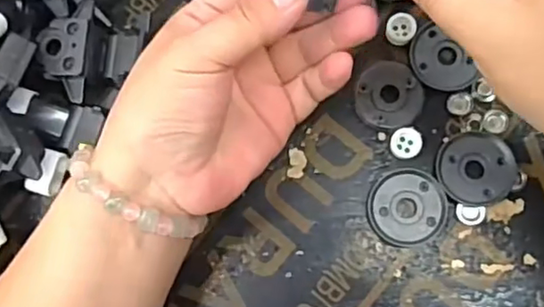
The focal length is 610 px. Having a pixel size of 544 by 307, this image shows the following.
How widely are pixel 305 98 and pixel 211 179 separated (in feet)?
0.224

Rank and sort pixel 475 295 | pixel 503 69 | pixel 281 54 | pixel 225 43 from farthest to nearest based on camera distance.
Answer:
pixel 475 295 > pixel 281 54 > pixel 225 43 > pixel 503 69

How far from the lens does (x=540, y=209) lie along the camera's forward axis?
1.131ft

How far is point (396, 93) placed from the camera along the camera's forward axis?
358mm

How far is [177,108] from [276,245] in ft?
0.413

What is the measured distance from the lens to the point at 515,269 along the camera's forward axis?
0.340m

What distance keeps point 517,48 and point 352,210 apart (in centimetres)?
15.1

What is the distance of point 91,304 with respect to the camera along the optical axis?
0.914 ft

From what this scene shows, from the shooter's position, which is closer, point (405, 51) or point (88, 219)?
point (88, 219)

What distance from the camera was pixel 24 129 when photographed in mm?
337

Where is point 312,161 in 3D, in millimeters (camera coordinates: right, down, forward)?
(24, 5, 361)

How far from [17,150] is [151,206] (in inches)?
3.92

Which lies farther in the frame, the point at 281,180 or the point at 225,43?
the point at 281,180

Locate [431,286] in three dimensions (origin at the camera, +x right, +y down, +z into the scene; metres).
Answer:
(0.090, 0.075, 0.342)

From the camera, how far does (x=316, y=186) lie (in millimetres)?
358

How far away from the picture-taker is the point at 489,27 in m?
0.228

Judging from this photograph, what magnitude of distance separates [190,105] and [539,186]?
20.9 centimetres

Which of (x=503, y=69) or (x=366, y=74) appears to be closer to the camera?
(x=503, y=69)

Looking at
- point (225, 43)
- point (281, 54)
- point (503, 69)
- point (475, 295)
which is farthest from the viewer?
point (475, 295)

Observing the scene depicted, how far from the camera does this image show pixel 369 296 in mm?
344

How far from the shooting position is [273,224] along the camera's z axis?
0.356 metres

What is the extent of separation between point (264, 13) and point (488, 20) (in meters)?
0.090

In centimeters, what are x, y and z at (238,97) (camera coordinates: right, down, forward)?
(-1.6, -2.7, 30.1)
